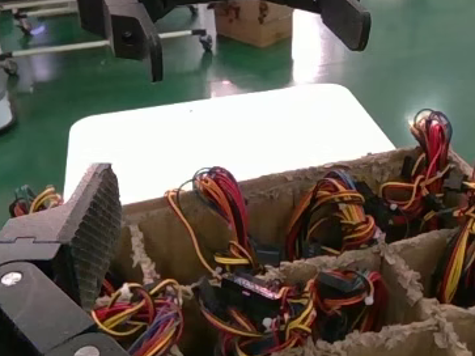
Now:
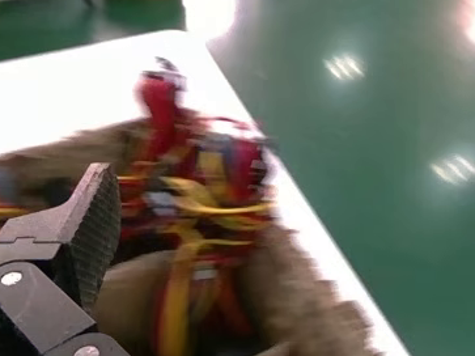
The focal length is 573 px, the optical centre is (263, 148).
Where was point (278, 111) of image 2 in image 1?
hidden
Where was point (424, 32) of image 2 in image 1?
out of view
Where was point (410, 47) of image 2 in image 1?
out of view
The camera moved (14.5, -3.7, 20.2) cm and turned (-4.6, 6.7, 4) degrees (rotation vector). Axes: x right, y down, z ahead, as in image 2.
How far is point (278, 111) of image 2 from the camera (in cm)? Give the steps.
Match in image 1: hidden, so can't triangulate
Depth ≈ 214.3 cm
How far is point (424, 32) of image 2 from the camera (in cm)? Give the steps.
Match in image 1: out of view, so can't triangulate
Depth ≈ 260.1 cm
